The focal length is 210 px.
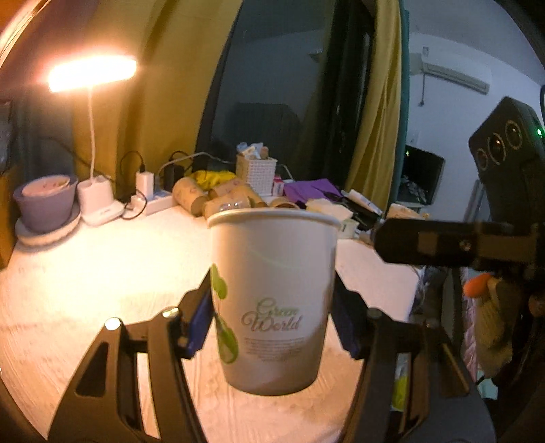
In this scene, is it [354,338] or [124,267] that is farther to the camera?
[124,267]

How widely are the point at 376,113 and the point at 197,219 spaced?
3.646 ft

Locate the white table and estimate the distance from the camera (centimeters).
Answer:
(102, 273), 21.8 centimeters

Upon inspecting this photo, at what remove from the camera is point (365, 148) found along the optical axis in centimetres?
105.4

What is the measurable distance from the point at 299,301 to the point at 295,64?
41.98 inches

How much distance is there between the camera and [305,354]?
0.247 feet

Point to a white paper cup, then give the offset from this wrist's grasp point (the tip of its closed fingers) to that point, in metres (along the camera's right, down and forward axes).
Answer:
(273, 296), offset (0.001, -0.006, -0.056)

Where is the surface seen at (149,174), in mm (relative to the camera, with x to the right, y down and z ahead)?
(-273, -103, 405)

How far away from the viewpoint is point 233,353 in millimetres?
77

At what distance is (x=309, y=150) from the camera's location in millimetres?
1209

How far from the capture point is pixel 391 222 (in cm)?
8.0

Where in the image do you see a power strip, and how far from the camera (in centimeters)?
[153,201], 41.9 centimeters

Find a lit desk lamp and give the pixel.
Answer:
(92,75)

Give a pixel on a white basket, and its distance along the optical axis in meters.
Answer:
(255, 174), 0.599 meters

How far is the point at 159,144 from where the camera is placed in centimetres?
44.2

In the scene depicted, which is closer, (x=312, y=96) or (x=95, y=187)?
(x=95, y=187)

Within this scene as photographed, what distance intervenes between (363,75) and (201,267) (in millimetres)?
1311

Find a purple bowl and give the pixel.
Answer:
(44, 201)

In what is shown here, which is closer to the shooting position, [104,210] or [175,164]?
[104,210]

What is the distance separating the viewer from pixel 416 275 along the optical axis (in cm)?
36.0

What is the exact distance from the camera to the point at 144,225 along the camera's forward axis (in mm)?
366

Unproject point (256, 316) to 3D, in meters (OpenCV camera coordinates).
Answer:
(-0.005, 0.037, 0.074)

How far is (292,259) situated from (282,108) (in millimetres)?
937
